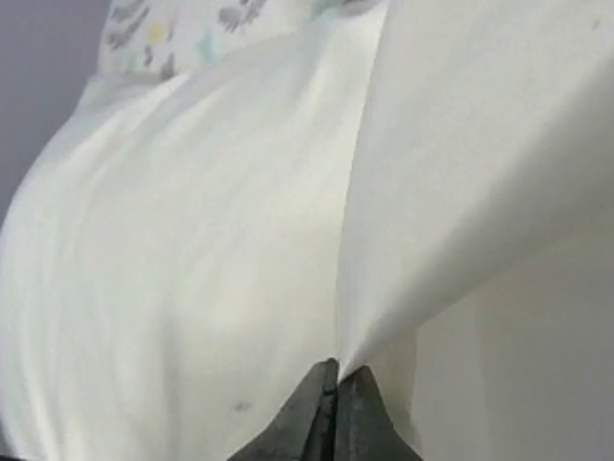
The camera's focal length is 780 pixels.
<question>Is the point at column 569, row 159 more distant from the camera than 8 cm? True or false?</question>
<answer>true</answer>
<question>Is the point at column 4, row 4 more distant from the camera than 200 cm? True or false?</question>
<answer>false</answer>
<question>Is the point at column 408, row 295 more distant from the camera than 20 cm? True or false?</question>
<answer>false</answer>
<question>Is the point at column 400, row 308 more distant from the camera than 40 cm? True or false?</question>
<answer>false</answer>
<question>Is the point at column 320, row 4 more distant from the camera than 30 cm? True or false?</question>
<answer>true</answer>
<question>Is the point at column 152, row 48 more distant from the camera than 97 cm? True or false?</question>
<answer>false</answer>
